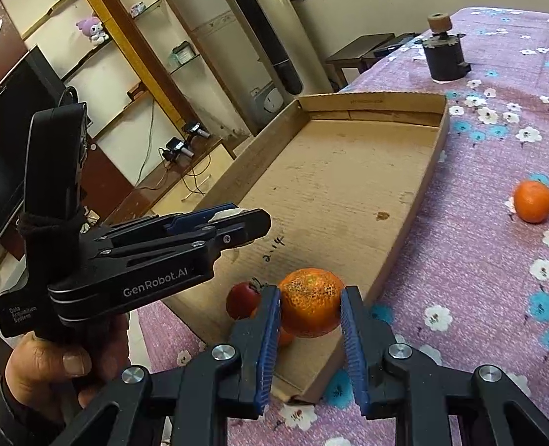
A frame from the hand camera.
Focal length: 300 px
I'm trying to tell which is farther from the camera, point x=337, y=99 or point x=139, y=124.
point x=139, y=124
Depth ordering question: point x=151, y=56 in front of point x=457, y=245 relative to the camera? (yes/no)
no
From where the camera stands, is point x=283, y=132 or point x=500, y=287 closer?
point x=500, y=287
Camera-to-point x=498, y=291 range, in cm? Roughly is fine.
16 cm
